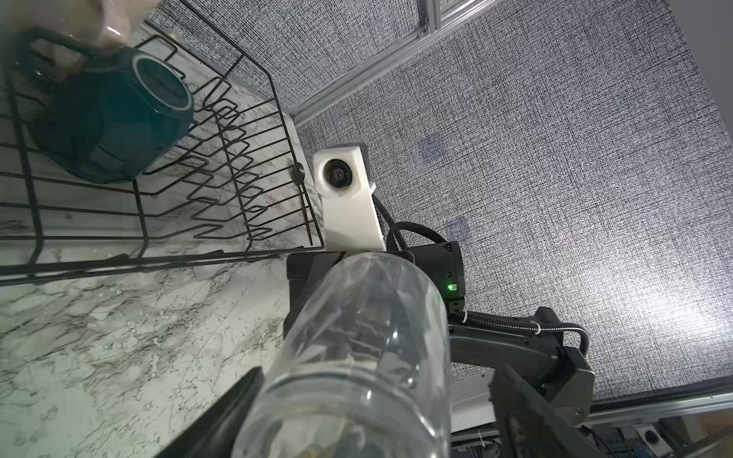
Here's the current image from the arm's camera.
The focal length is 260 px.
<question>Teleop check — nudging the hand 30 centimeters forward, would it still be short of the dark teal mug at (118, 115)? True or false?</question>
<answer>False.</answer>
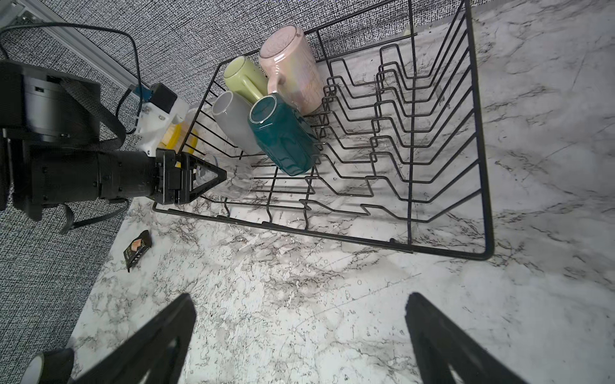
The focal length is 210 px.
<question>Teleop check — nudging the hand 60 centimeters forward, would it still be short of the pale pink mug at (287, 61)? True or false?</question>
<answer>False.</answer>
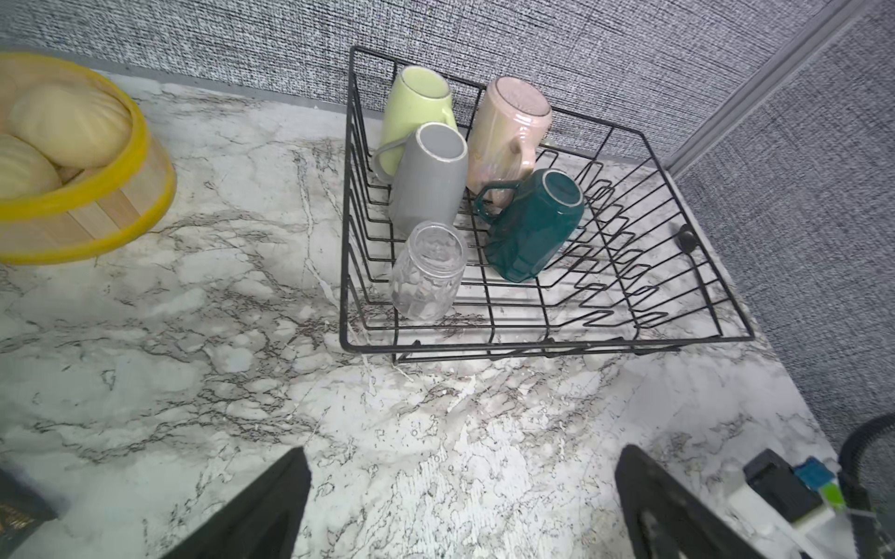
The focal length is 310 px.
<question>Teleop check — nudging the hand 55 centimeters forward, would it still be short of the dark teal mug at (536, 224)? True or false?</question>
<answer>False.</answer>
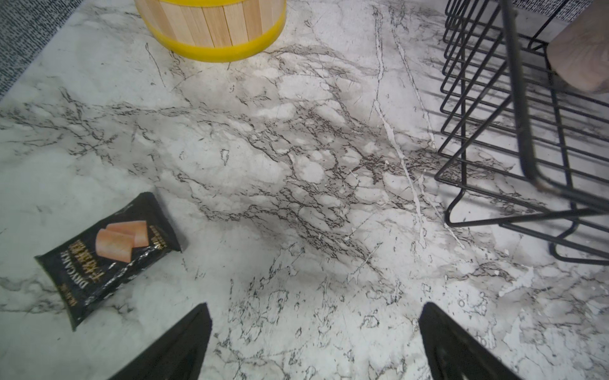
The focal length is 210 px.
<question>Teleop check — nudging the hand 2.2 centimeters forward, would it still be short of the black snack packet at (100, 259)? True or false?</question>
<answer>True.</answer>
